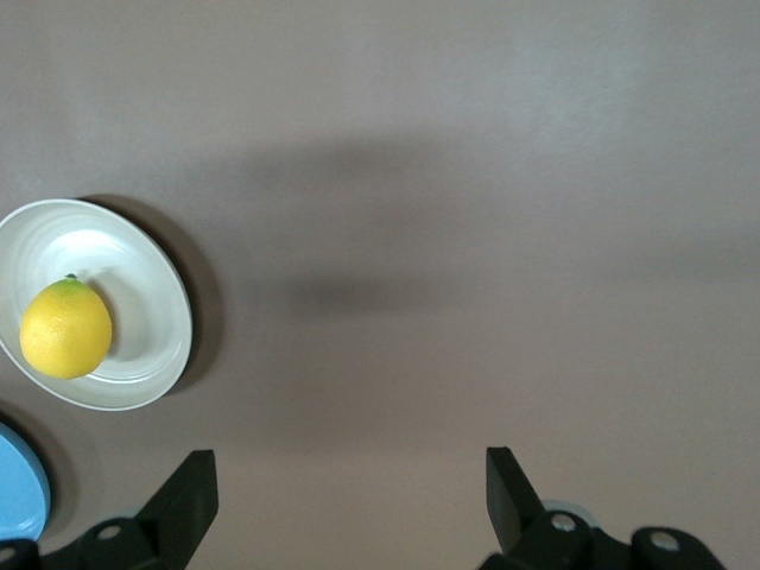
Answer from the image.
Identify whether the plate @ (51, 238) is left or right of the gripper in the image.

left

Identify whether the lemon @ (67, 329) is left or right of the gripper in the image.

left

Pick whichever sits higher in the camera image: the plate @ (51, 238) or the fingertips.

the plate @ (51, 238)

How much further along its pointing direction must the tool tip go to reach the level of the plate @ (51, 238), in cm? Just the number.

24.8

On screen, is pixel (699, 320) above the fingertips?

yes

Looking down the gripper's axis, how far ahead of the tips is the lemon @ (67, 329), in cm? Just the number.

21.3

